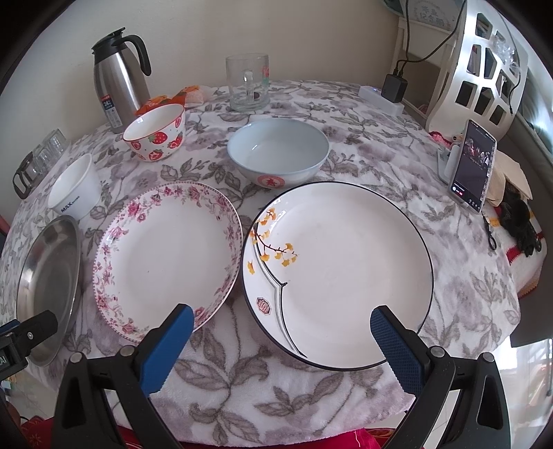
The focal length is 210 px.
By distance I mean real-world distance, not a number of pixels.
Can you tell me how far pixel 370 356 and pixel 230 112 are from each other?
42.9 centimetres

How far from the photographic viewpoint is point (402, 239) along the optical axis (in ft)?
0.66

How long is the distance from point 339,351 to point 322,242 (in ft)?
0.36

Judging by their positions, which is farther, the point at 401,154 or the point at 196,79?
the point at 196,79

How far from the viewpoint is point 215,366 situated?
156 millimetres

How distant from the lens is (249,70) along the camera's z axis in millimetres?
280

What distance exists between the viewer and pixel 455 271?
0.20 m

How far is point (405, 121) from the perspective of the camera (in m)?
0.37

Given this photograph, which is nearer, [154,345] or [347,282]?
[154,345]

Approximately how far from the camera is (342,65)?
17.32 inches

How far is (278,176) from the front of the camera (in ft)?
0.63

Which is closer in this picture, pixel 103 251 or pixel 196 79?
pixel 103 251

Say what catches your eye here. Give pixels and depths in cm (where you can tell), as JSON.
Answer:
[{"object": "pale blue bowl", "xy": [278, 152], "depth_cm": 25.0}, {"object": "stand", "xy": [451, 163], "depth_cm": 24.3}, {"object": "glass mug", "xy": [249, 83]}, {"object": "steel thermos", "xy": [119, 76]}]

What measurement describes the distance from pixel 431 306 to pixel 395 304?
0.05 metres

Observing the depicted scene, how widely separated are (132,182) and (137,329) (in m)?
0.23

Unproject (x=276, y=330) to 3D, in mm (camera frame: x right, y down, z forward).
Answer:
(-3, 66, 154)

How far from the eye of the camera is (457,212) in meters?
0.24

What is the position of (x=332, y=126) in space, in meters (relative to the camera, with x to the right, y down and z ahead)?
(0.092, -0.205, 0.324)
